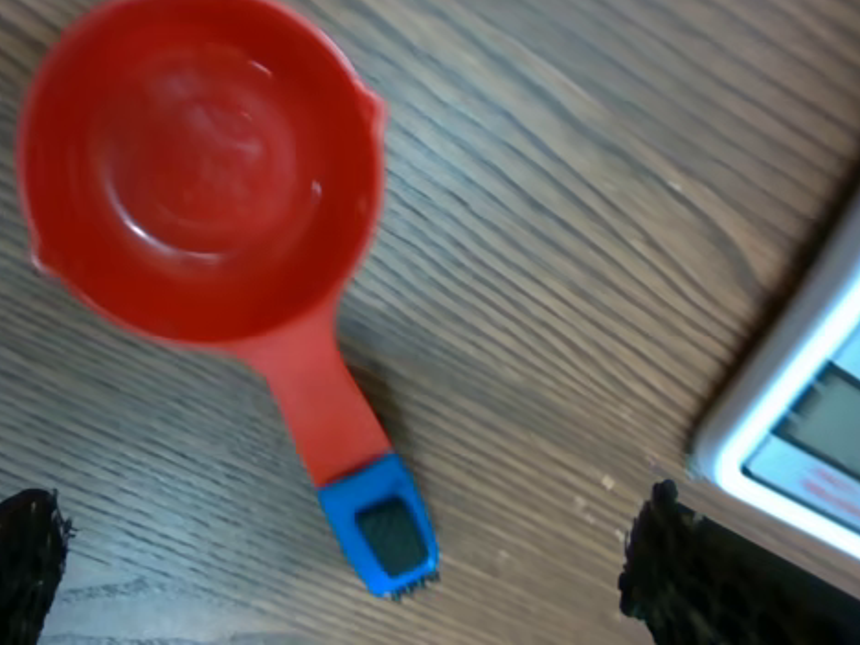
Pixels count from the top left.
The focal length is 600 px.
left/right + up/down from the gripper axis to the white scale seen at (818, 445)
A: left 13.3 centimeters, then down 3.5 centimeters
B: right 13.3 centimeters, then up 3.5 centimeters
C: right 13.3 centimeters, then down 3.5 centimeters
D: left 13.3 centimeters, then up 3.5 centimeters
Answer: C: right 13.3 centimeters, then down 3.5 centimeters
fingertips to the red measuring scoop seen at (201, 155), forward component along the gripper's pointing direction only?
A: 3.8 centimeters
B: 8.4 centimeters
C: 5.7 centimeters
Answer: C: 5.7 centimeters
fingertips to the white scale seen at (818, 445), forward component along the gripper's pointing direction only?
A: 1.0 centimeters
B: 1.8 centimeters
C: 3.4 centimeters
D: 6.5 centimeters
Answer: D: 6.5 centimeters
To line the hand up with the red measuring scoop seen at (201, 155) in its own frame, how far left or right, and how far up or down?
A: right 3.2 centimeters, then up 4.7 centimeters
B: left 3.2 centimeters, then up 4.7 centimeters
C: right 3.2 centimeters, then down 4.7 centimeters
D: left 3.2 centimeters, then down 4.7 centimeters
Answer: B: left 3.2 centimeters, then up 4.7 centimeters
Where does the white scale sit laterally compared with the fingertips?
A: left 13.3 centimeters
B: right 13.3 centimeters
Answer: B: right 13.3 centimeters
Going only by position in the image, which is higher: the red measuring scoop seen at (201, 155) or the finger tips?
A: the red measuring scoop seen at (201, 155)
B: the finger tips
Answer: A: the red measuring scoop seen at (201, 155)
